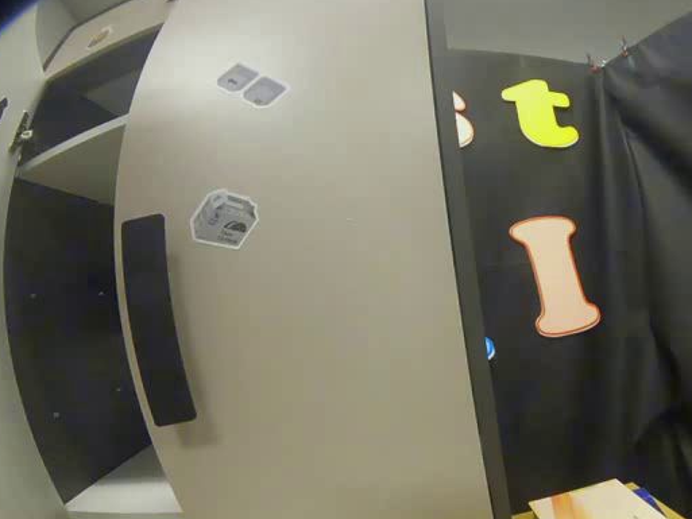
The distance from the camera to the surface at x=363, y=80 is 0.341 metres.
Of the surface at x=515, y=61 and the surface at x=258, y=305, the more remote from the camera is the surface at x=515, y=61.
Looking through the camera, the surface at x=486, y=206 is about 0.933 metres away.
